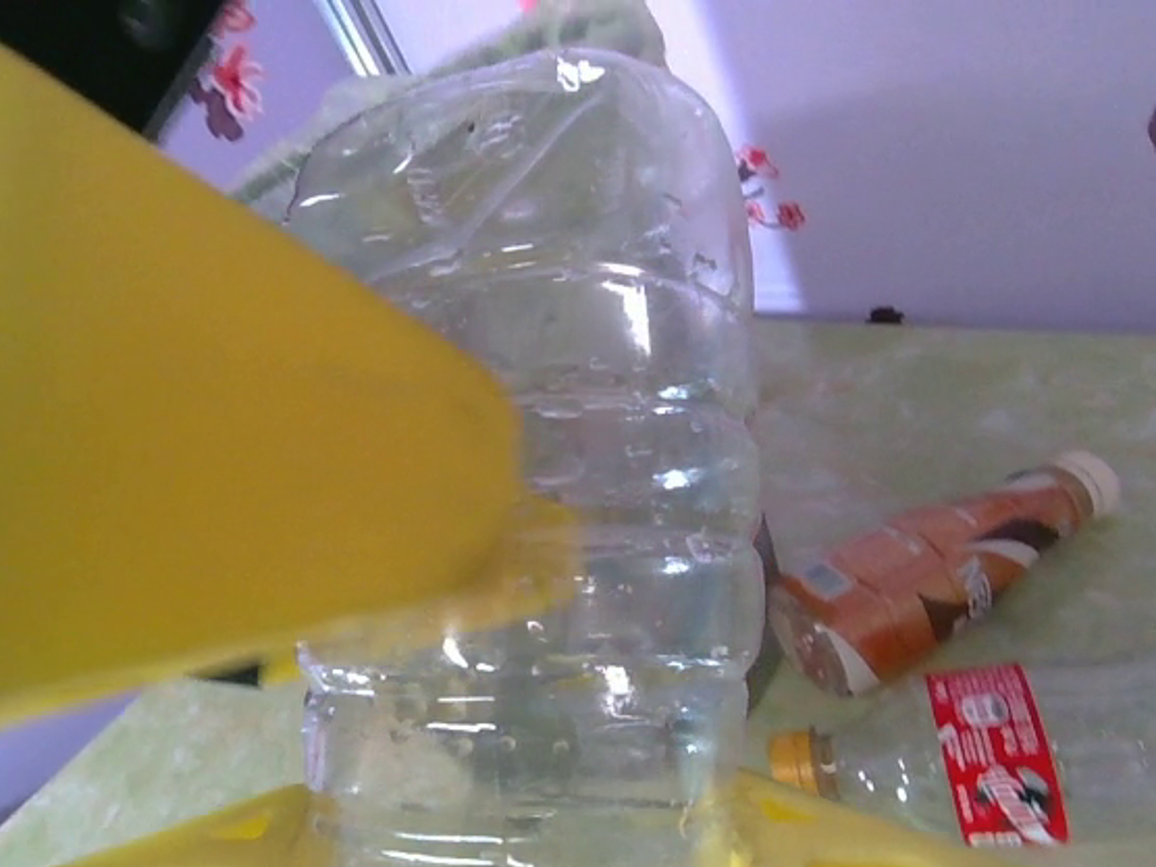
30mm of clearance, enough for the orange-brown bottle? no
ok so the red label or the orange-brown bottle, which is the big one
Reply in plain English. Judging true size, the larger of the red label and the orange-brown bottle is the orange-brown bottle.
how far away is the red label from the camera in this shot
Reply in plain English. From where the picture was taken, the red label is about 265mm away.
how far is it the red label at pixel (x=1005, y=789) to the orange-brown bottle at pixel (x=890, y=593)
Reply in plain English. The distance from the red label at pixel (x=1005, y=789) to the orange-brown bottle at pixel (x=890, y=593) is 89mm.
